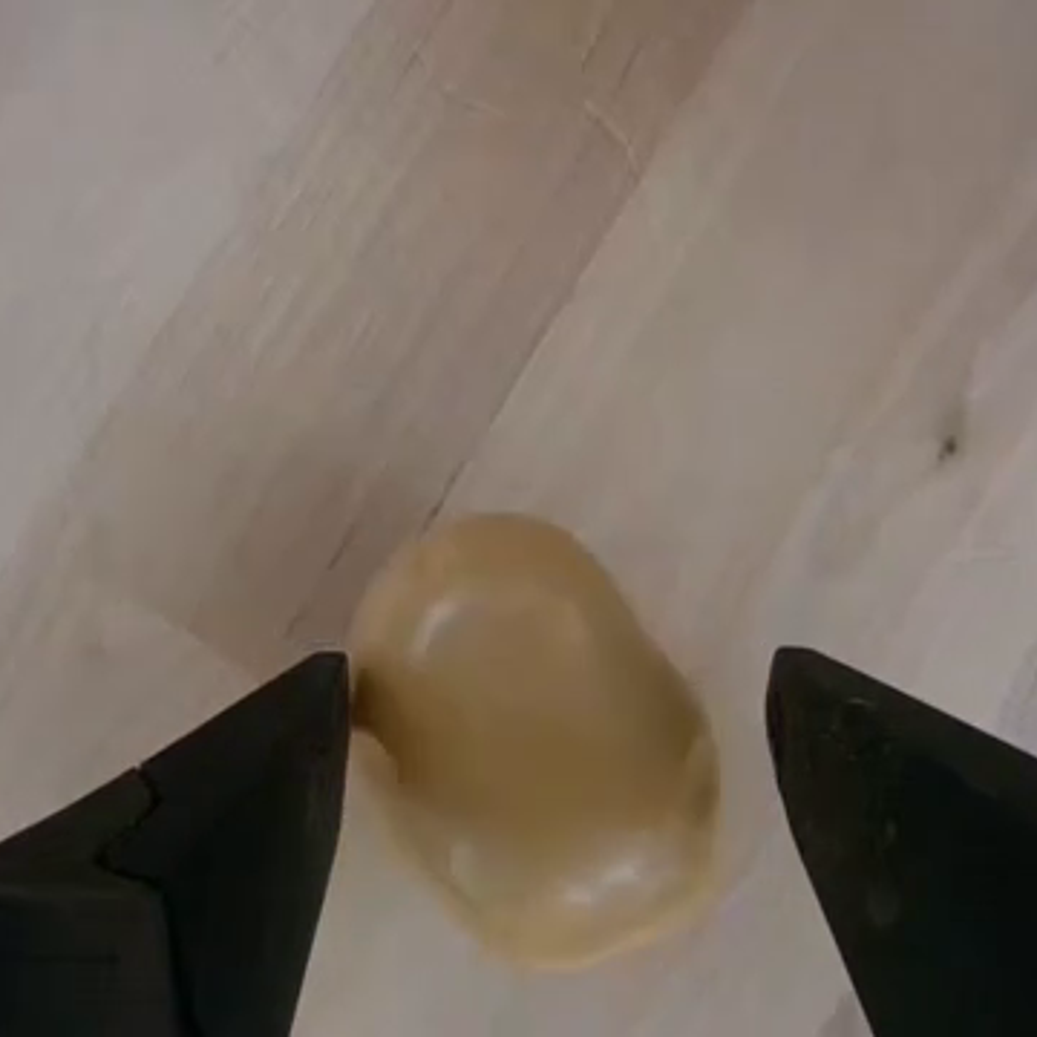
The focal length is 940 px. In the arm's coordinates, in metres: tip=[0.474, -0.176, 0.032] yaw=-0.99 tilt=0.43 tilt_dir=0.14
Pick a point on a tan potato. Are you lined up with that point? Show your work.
Tan potato: pixel (537, 747)
Where the gripper would land: (527, 686)
Offset right in the picture ≈ 0.001 m
Offset up in the picture ≈ -0.008 m
Picture right, in the arm's axes = (cos(yaw), sin(yaw)) = (cos(-0.99), sin(-0.99)) = (0.549, -0.836)
Picture up, in the arm's axes = (-sin(yaw), cos(yaw)) = (0.836, 0.549)
Move = offset right * picture right + offset up * picture up = 0.001 * (0.549, -0.836) + (-0.008) * (0.836, 0.549) = (-0.006, -0.005) m
Target = tip + move = (0.474, -0.176) + (-0.006, -0.005) = (0.468, -0.181) m
Length of the move = sqrt((-0.006)^2 + (-0.005)^2) = 0.008 m
Lined up (within 0.02 m)? 0.008 < 0.02, so yes
